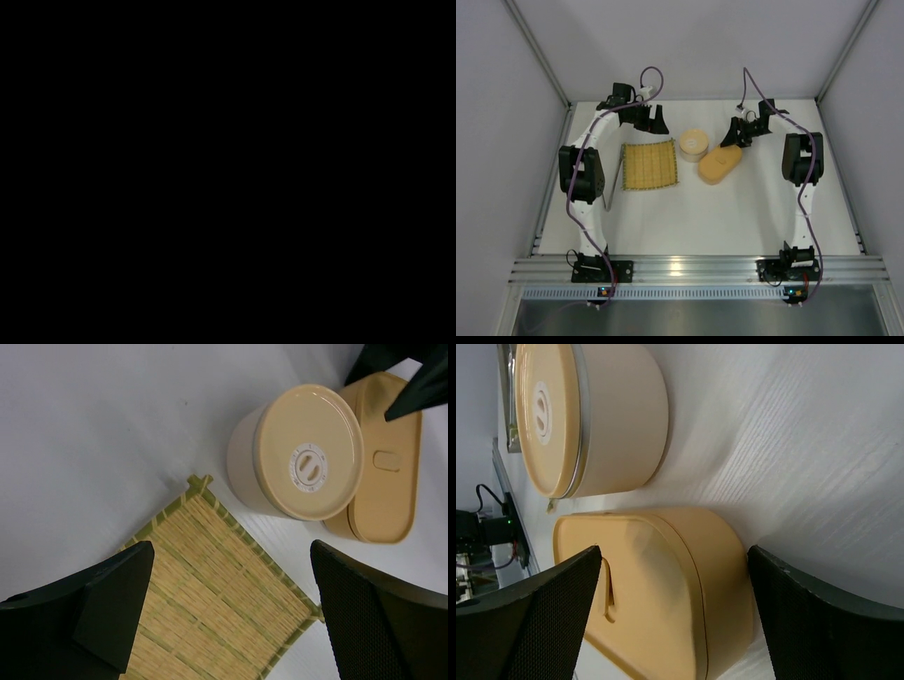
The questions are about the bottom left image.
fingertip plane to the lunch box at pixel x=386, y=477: 14.6 cm
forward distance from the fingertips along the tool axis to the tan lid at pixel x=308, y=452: 10.9 cm
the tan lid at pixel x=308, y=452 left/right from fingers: Right by 6.7 cm
